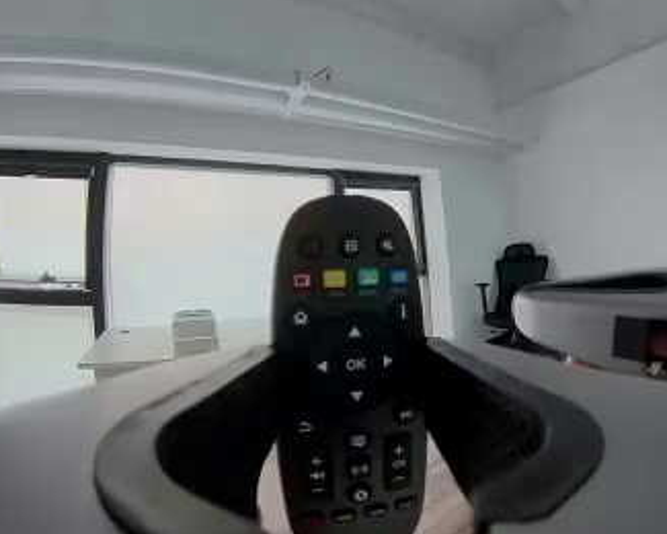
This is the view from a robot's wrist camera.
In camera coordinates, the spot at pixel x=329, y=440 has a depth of 0.4 feet.
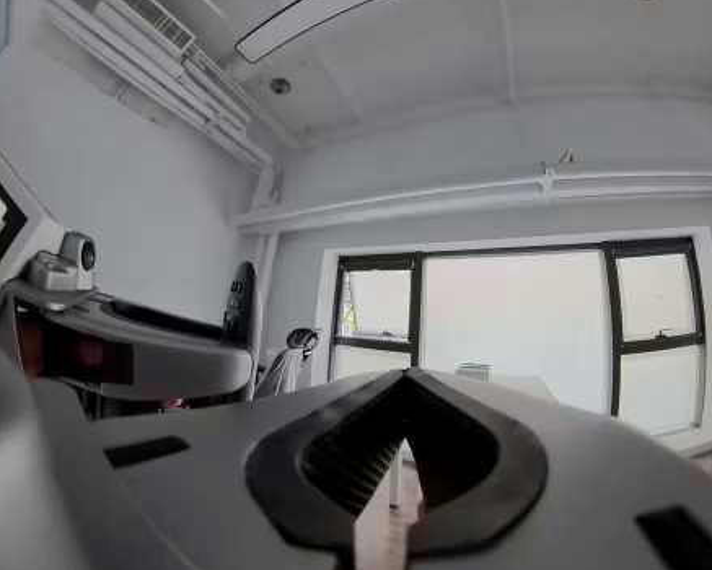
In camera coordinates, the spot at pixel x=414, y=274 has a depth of 7.3 feet.
